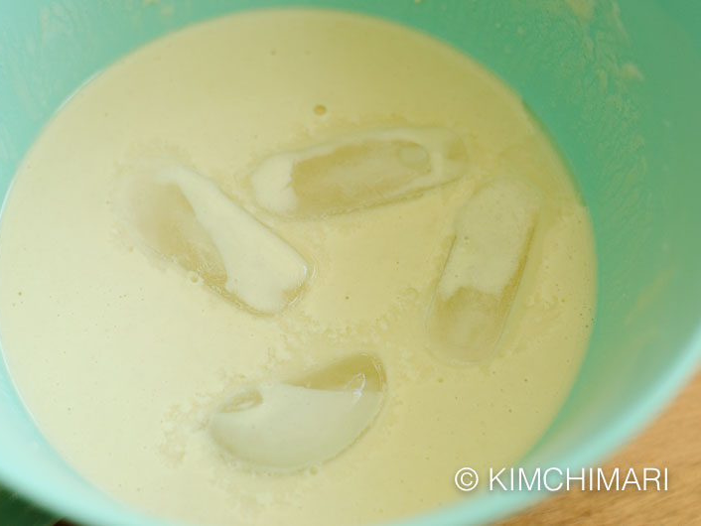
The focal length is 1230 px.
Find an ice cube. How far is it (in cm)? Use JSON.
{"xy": [357, 171], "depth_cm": 32.4}
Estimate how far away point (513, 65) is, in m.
0.34
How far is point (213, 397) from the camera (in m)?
0.30
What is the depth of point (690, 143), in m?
0.29
